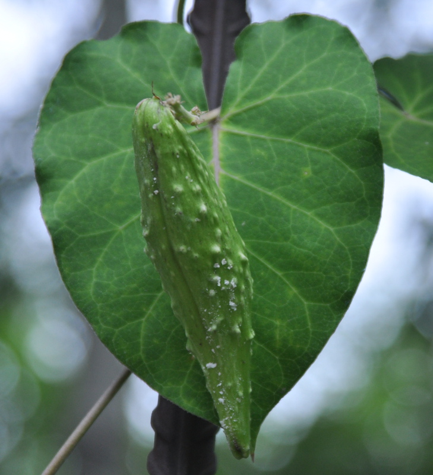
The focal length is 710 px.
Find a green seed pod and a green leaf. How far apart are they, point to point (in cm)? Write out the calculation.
Green seed pod: at (198, 260), depth: about 16.5 cm
Green leaf: at (259, 176), depth: about 20.2 cm
Difference in the image plane: about 2.8 cm
Depth difference = 20.2 - 16.5 = 3.7 cm
Straight-line distance = sqrt(difference in the image plane^2 + depth difference^2) = sqrt(2.8^2 + 3.7^2) = 4.6 cm
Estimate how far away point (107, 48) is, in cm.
21.9
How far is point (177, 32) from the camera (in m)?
0.223
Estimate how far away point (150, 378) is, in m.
0.185
